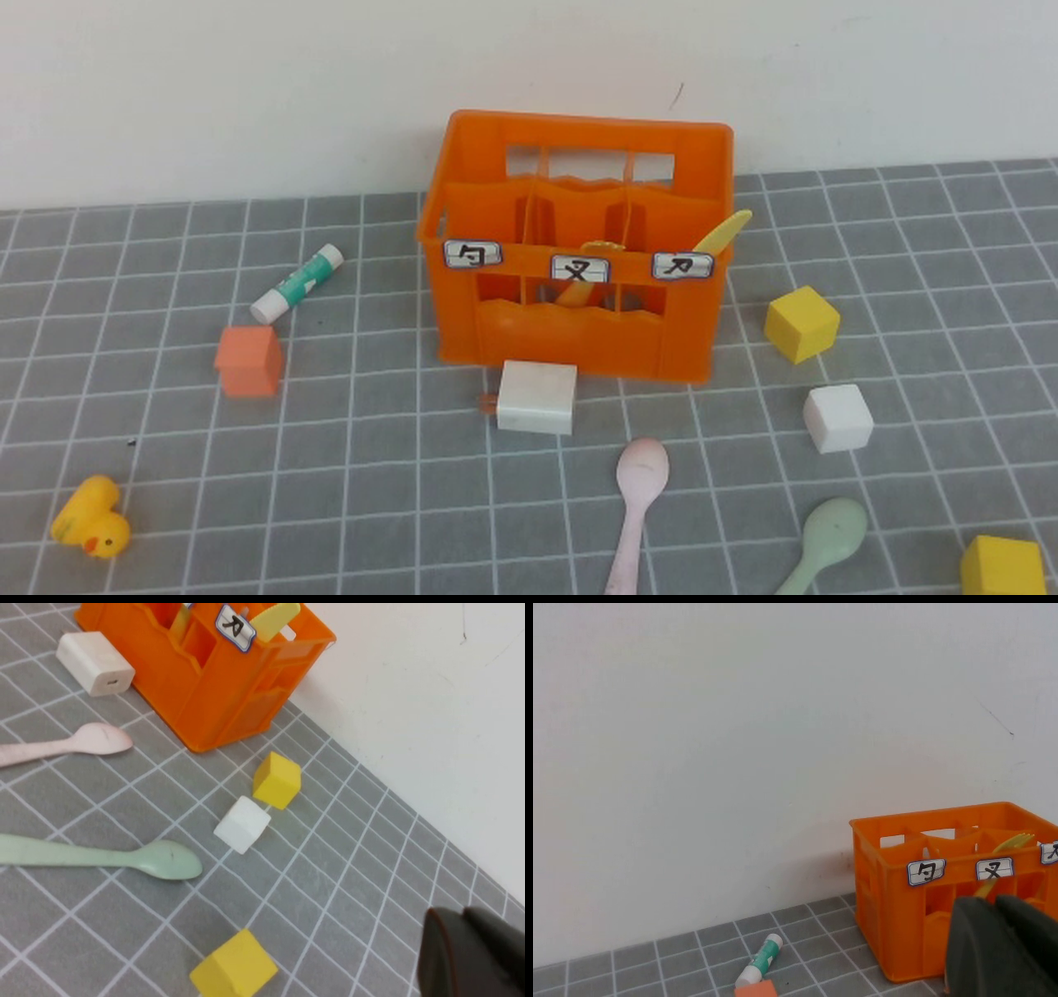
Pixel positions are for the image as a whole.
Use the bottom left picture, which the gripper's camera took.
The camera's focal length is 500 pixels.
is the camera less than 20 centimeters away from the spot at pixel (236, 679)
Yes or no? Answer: No.
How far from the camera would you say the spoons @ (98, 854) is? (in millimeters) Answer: 345 millimeters.
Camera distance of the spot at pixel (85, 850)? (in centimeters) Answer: 34.1 centimeters.
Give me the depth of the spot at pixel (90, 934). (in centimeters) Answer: 31.3 centimeters.
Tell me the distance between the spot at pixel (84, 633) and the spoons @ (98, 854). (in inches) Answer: 9.1 inches.
